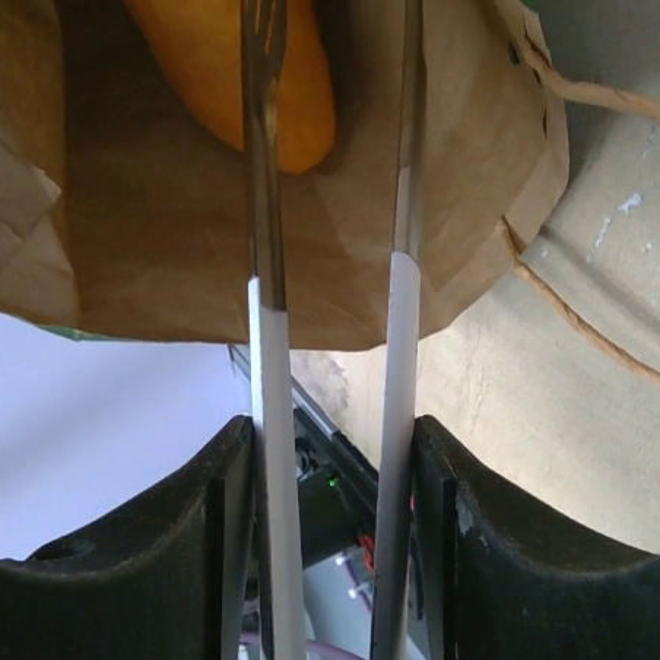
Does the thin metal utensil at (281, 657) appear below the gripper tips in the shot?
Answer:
Yes.
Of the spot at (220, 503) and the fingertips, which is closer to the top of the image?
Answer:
The fingertips.
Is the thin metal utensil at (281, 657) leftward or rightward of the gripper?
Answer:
Left.
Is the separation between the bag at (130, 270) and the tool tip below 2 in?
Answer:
No.
